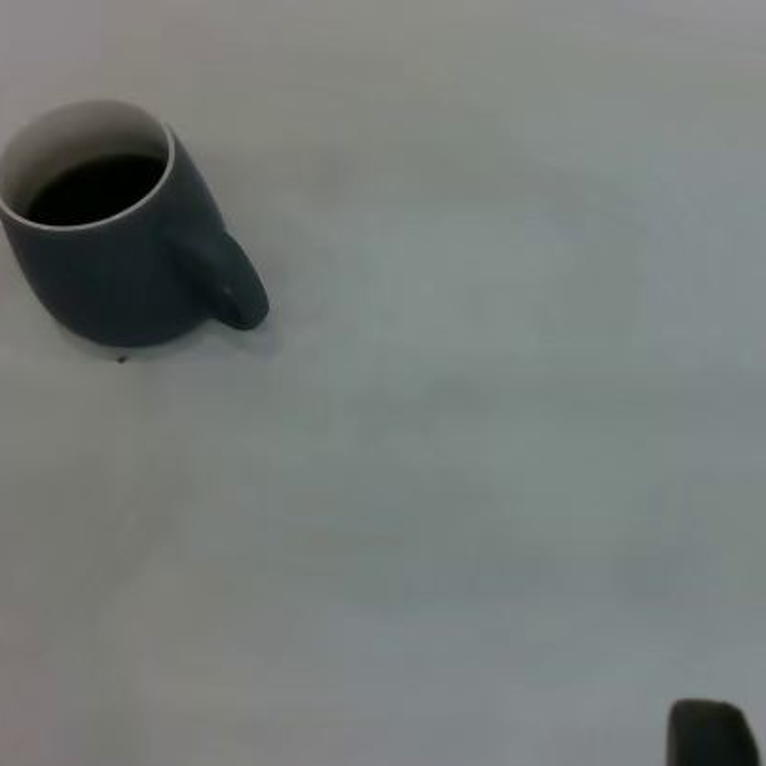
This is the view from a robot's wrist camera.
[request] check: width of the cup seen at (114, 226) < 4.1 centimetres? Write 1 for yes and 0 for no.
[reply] 0
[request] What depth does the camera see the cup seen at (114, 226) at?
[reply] Roughly 499 millimetres from the viewpoint.
